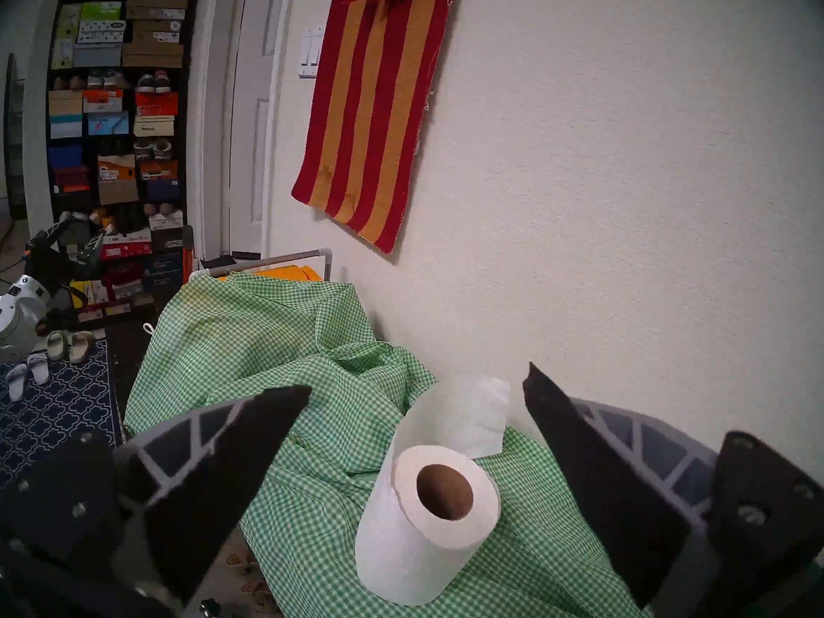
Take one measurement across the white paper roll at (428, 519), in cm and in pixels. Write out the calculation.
True span ≈ 22.0 cm
Edges: (396, 602), (485, 378)
Apparent span = √((485 - 396)² + (602 - 378)²) = 241 px
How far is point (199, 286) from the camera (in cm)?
47.7
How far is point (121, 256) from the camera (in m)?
1.72
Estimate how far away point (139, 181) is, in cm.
164.5
